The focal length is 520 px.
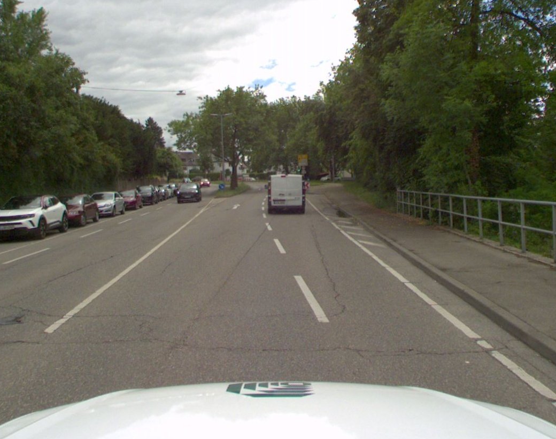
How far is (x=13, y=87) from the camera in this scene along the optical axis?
66.9ft

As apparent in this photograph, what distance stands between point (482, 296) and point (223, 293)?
3431mm

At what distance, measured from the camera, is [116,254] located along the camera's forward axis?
1209 centimetres

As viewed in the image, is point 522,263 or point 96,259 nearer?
point 522,263

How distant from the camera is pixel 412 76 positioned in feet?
48.1

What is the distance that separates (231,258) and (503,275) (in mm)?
5263

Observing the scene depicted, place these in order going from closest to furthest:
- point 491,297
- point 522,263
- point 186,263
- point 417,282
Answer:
point 491,297
point 417,282
point 522,263
point 186,263

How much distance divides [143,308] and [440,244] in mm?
7399

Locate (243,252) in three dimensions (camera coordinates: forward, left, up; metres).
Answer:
(11.67, 0.81, -0.72)

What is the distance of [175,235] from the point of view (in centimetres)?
1618

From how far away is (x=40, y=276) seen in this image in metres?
9.12

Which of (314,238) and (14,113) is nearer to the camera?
(314,238)

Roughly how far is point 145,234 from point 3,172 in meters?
9.82

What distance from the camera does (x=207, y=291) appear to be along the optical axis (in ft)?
24.7

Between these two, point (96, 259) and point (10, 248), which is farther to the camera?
point (10, 248)

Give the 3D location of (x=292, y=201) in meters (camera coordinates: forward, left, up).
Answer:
(24.76, -0.62, 0.88)

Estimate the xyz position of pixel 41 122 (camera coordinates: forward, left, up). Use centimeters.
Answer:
(2293, 1076, 434)

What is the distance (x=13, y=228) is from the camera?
54.6 feet

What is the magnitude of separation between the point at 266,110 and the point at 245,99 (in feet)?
14.1

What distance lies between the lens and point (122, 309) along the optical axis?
6549mm

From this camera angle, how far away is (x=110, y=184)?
42382mm

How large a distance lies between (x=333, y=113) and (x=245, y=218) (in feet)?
47.2

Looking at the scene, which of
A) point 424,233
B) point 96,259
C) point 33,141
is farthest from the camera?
point 33,141
